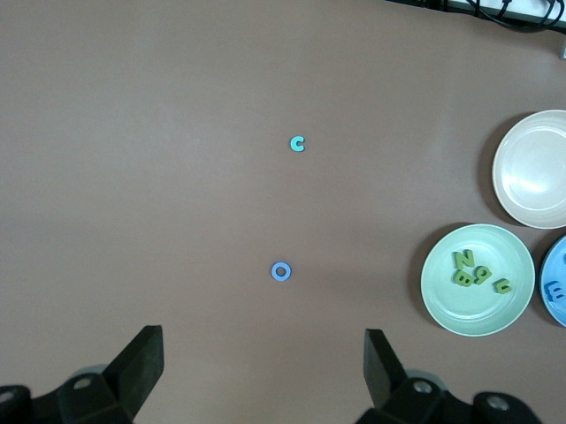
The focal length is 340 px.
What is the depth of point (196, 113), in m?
0.573
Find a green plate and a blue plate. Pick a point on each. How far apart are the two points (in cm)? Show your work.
Green plate: at (476, 309), depth: about 60.7 cm
Blue plate: at (553, 276), depth: about 60.0 cm
Difference across the image: about 14.6 cm
Depth difference = 60.7 - 60.0 = 0.7 cm
Total distance = sqrt(difference across the image^2 + depth difference^2) = sqrt(14.6^2 + 0.7^2) = 14.6 cm
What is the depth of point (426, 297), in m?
0.587
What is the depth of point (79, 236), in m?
0.587
